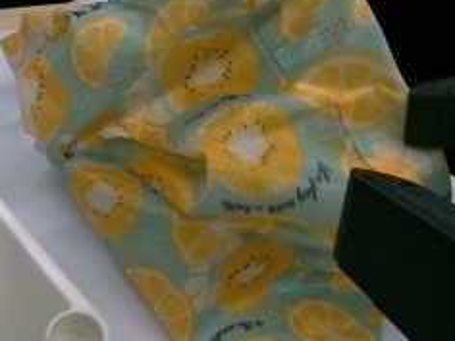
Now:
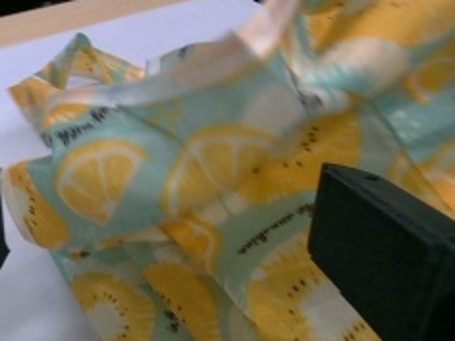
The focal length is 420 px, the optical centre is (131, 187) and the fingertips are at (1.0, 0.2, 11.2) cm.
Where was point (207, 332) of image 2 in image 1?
[178, 192]
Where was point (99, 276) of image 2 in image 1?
[93, 169]
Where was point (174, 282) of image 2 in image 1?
[149, 165]
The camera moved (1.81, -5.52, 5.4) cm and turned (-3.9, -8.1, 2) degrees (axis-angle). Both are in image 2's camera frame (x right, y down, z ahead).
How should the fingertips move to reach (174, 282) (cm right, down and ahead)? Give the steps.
Match in image 1: (149, 165)
Lens distortion: small
With the camera's turn undone = (149, 165) rotated by (3.9, 8.1, -2) degrees = (208, 134)
Shift in y = 134 - 282 = -148 px
Pixels from centre = 134 - 187 = -53 px
Depth = (focal length * move down - pixels from centre * move ahead) / shift = (420 * (-5.52) - (-53) * 5.4) / (-148) = (-2318.4 - (-286.2)) / (-148) = -2032.2 / (-148) = 13.7 cm
Right of the camera = (x - centre x) * depth / focal length = (174 - 131) * 13.7 / 420 = 1.4 cm
Down from the camera = (y - centre y) * depth / focal length = (282 - 187) * 13.7 / 420 = 3.1 cm
From the fingertips = (right, down, depth) - fingertips = (1.4, 3.1, 13.7) - (1.0, 0.2, 11.2) = (0.4, 2.9, 2.5) cm
Would the fingertips close on that exact spot? no
